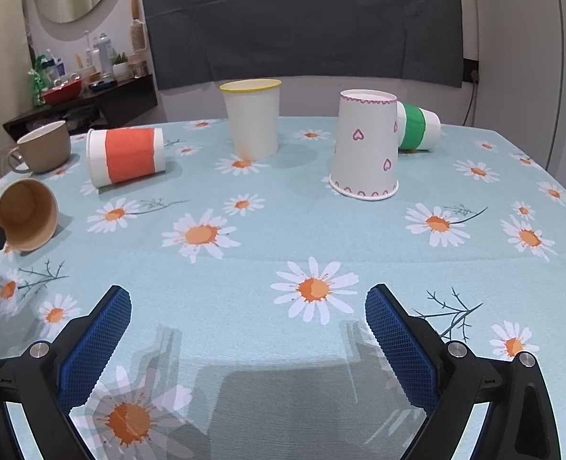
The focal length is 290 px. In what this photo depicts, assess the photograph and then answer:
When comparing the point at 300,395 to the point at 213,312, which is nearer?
the point at 300,395

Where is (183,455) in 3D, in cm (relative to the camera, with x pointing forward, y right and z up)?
(9.9, -4.0, -10.4)

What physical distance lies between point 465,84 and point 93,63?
146.7 centimetres

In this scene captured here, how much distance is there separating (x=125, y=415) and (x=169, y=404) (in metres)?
0.03

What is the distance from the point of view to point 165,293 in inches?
7.10

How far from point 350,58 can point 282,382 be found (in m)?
0.98

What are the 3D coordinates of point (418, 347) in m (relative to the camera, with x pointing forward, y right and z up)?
(0.078, 0.042, -0.036)

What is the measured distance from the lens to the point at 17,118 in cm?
75.7

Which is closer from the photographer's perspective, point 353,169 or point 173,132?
point 353,169

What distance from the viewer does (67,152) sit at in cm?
38.8

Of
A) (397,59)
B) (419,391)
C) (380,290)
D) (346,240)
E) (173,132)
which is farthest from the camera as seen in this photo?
(397,59)

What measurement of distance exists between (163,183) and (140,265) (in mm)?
137

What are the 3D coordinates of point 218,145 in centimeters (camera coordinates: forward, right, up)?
(39.6, -9.1, 12.0)

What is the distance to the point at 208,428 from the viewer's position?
111 mm

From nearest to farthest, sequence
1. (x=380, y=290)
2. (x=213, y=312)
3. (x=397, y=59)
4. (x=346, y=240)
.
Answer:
(x=380, y=290) → (x=213, y=312) → (x=346, y=240) → (x=397, y=59)

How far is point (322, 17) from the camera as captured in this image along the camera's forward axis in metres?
0.76

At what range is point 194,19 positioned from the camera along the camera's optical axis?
2.613ft

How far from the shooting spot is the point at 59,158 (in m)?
0.37

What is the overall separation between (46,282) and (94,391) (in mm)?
118

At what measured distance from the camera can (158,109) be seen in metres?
1.02

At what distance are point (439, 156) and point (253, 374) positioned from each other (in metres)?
0.35

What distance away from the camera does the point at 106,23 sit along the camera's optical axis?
788mm

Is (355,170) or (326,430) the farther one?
(355,170)
